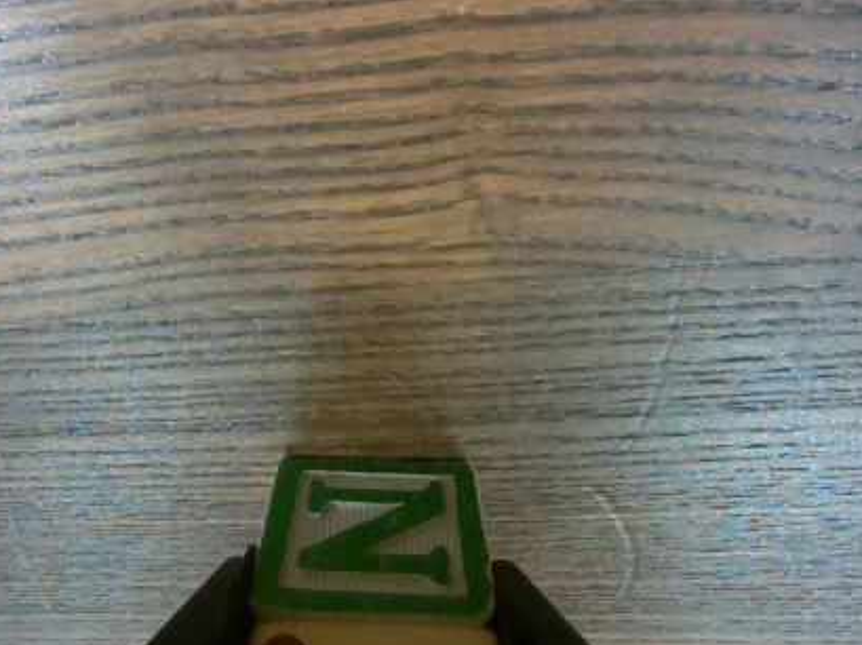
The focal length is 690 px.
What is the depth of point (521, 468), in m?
0.106
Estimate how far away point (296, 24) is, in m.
0.078
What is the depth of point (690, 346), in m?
0.096
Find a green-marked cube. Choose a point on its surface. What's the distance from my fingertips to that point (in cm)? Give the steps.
Where the fingertips would meet: pixel (370, 594), depth: about 9.5 cm
Green-marked cube: pixel (371, 555), depth: about 8.5 cm
Ahead = object depth - fingertip depth = 8.5 - 9.5 = -1.0 cm
Right of the fingertips: about 0.0 cm
Down from the fingertips: about -0.8 cm
Total distance = sqrt(ahead^2 + right^2 + down^2) = sqrt((-1.0)^2 + 0.0^2 + (-0.8)^2) = 1.3 cm
